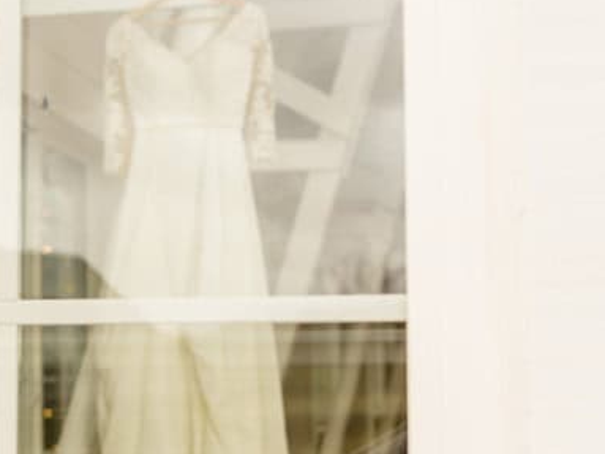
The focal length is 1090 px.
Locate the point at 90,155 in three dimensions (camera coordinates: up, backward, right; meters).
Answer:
(0.07, -1.03, -0.20)

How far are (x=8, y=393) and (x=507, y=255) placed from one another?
18.3 inches

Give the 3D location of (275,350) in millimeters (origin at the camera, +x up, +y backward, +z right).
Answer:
(-111, -982, -24)

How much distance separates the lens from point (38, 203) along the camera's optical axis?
3.36 ft

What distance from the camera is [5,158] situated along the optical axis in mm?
1029

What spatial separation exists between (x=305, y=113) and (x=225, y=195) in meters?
0.10

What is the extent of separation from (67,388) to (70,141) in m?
0.24

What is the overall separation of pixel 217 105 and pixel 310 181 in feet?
0.39

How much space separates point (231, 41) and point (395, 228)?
0.77 ft

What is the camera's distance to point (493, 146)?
94 centimetres

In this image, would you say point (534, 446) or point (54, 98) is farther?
point (54, 98)

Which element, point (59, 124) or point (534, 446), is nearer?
point (534, 446)

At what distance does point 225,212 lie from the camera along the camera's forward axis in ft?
3.29

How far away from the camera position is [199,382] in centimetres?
98

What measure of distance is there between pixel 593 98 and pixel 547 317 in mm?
175

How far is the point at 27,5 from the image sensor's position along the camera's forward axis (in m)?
1.05

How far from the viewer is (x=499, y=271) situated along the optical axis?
3.05 ft

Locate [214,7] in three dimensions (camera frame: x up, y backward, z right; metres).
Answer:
(0.21, -1.03, -0.08)

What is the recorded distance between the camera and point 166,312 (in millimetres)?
998

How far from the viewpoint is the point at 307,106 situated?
3.29 ft
